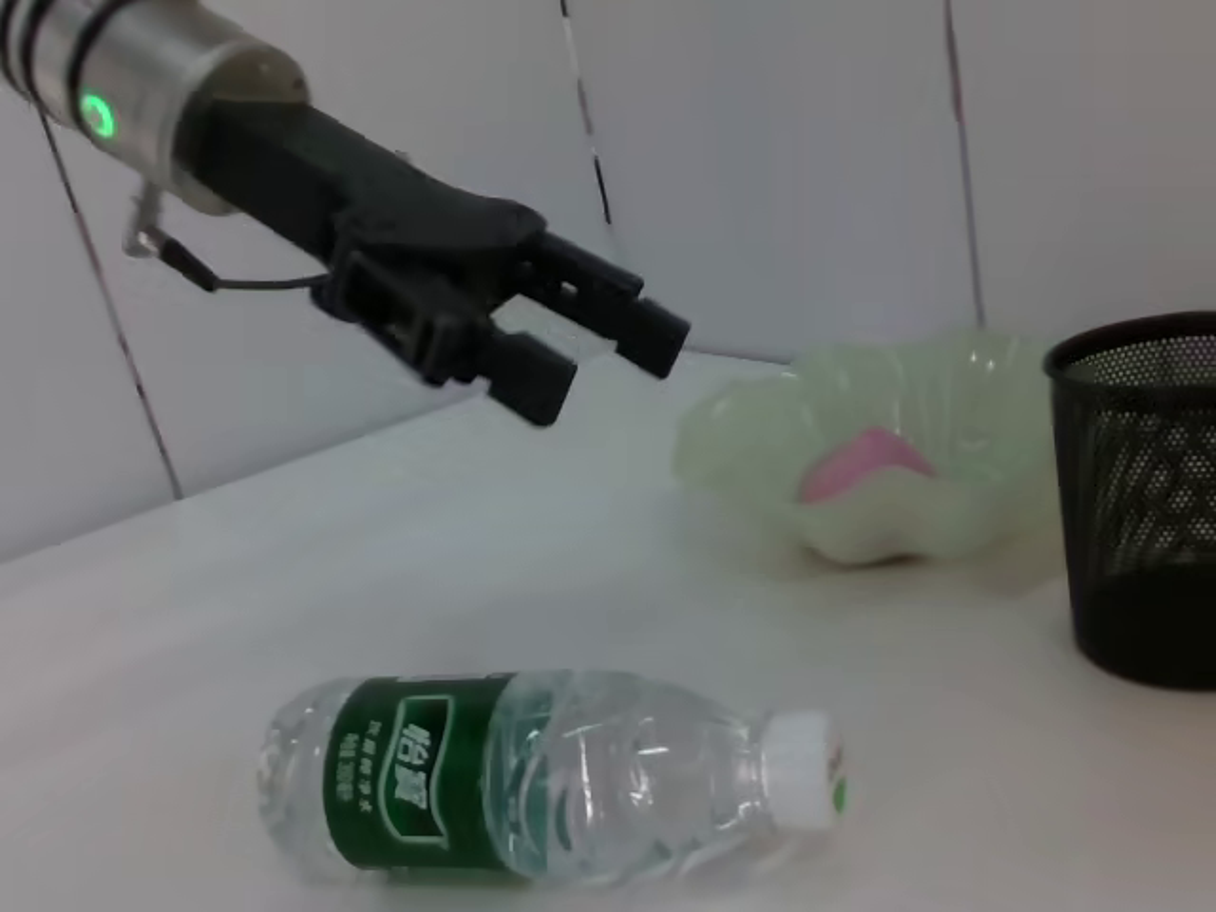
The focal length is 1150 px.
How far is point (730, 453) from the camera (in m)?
0.576
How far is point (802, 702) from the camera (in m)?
0.415
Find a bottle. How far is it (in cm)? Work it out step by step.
Pixel: (551, 778)
Opposite edges: (259, 778), (844, 778)
Span in the image = 844 − 259 = 585 px
Actual span ≈ 17.8 cm
Distance = focal length × actual span ÷ span in the image = 1150 × 17.8 ÷ 585 = 35.0 cm
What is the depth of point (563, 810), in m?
0.323
